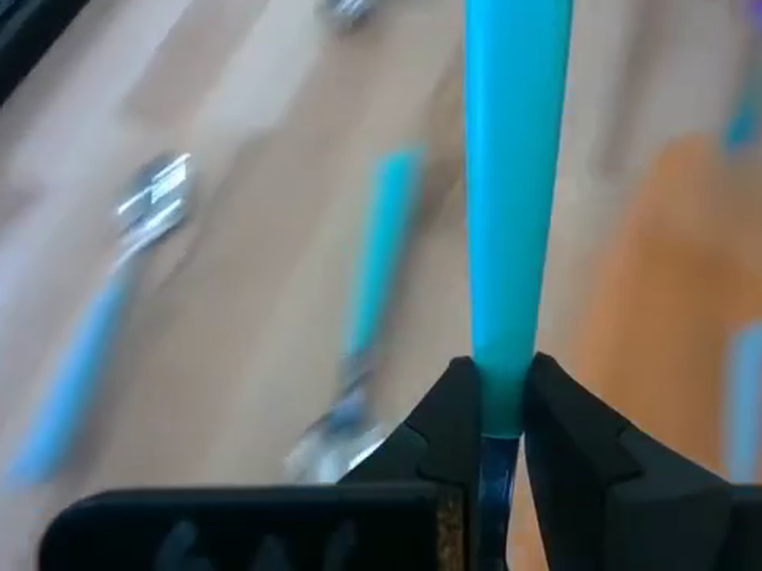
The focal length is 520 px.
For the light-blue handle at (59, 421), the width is 0.021 m.
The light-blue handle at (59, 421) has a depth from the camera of 0.225 m.
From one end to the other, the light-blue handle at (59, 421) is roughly 0.107 m.
